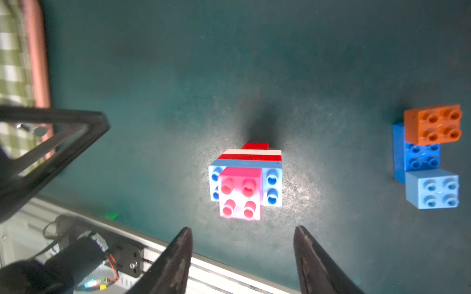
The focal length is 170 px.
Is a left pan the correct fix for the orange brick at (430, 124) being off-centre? No.
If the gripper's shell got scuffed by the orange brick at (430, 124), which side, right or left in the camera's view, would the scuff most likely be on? Right.
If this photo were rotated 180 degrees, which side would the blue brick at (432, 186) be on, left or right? Left.
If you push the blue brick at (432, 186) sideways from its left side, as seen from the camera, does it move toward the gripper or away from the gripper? Away from the gripper.
